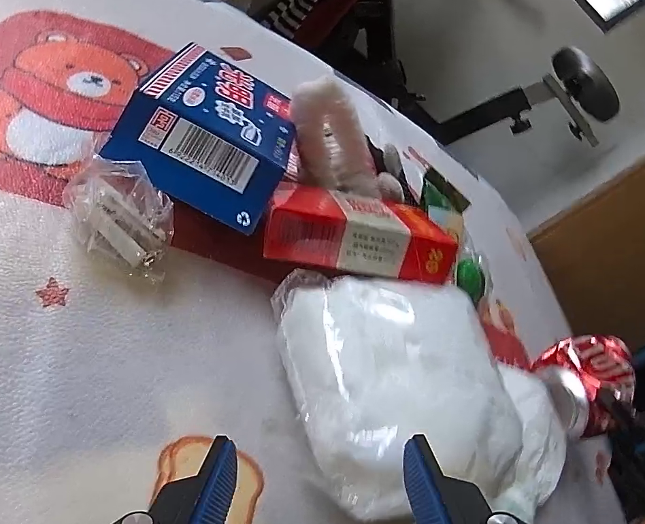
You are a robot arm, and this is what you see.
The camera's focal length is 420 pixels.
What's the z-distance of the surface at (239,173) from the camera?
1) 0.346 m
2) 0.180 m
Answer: 2
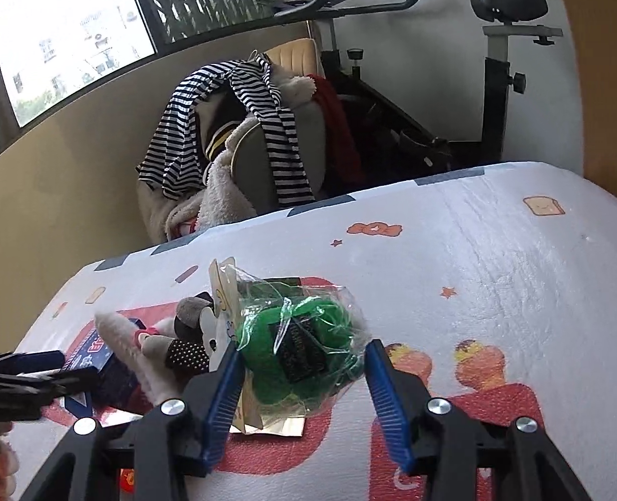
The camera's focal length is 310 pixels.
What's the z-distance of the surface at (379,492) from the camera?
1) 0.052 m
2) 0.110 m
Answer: 2
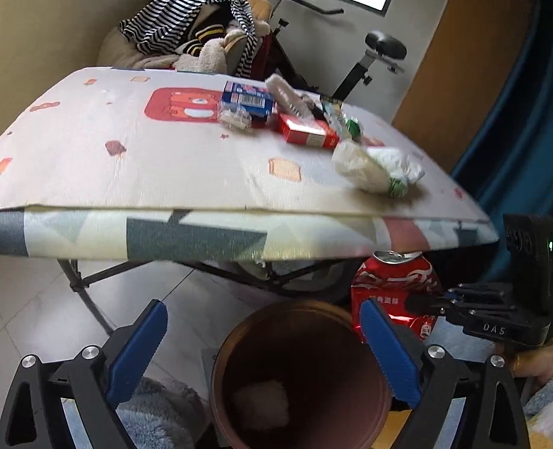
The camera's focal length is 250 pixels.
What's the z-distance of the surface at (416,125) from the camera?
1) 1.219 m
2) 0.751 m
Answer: 2
